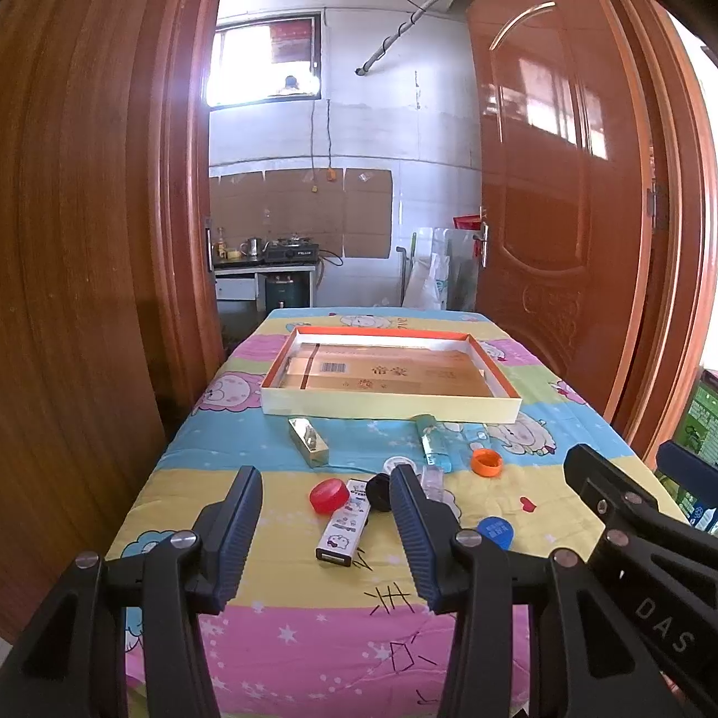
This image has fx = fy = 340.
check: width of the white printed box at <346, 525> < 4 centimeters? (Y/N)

Y

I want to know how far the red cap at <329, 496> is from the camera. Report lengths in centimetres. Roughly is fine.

24 centimeters

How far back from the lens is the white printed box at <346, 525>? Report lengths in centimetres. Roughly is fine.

23 centimeters

